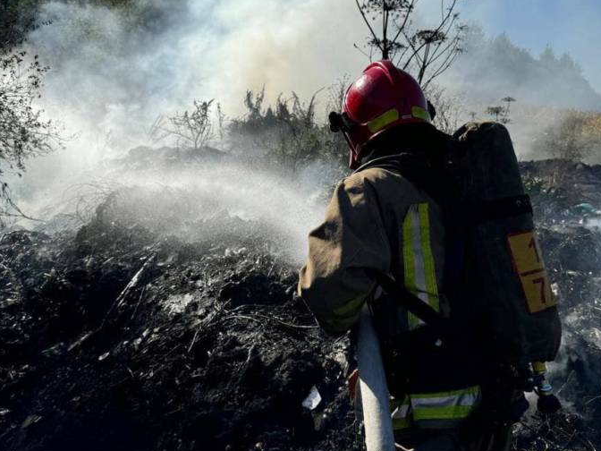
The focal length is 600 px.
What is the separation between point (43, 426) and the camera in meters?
4.58

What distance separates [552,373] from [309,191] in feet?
14.8

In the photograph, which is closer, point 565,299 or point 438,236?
point 438,236

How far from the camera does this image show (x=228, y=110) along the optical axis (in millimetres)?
17022

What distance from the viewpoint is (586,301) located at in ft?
20.4

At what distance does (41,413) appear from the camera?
469cm

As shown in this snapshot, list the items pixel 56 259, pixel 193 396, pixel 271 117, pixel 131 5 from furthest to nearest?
pixel 131 5
pixel 271 117
pixel 56 259
pixel 193 396

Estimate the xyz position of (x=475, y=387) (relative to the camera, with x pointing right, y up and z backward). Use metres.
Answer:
(0.63, -0.58, -2.17)

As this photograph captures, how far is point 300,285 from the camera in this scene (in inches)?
86.7

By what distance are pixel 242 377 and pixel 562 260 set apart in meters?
4.16

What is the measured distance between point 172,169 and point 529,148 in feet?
47.9

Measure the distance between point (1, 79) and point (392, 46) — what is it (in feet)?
18.8

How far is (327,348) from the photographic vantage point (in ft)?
14.9

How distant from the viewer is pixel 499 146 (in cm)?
220

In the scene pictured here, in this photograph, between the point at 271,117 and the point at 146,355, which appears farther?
the point at 271,117

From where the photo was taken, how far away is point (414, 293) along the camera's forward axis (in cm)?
210

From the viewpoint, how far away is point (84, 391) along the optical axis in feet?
15.6

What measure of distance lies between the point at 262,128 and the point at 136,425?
8.55 m

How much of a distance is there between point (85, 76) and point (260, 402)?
15.5m

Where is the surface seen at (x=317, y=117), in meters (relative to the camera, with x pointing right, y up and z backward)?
(0.41, 2.51, -13.95)

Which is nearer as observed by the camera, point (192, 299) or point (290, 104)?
point (192, 299)

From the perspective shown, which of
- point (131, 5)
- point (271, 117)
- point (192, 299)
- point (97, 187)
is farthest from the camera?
point (131, 5)

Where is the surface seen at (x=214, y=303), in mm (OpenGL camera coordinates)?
(-731, -663, -5200)
